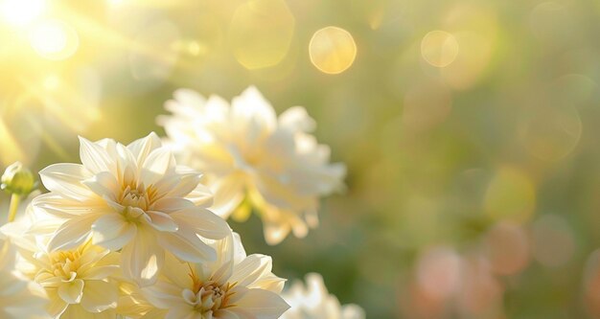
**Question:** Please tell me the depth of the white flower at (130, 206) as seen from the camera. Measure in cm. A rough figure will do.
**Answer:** The white flower at (130, 206) lies at roughly 65 cm from the camera.

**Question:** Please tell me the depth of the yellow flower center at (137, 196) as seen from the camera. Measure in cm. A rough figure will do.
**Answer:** The yellow flower center at (137, 196) lies at roughly 67 cm from the camera.

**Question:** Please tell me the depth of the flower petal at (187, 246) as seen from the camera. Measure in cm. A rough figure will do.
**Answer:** The flower petal at (187, 246) lies at roughly 64 cm from the camera.

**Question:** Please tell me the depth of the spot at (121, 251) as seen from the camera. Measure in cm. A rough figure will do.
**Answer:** The spot at (121, 251) lies at roughly 64 cm from the camera.

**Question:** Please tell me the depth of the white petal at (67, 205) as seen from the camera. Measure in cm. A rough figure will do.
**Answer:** The white petal at (67, 205) lies at roughly 65 cm from the camera.

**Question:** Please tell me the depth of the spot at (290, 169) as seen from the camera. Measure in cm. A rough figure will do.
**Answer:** The spot at (290, 169) lies at roughly 97 cm from the camera.

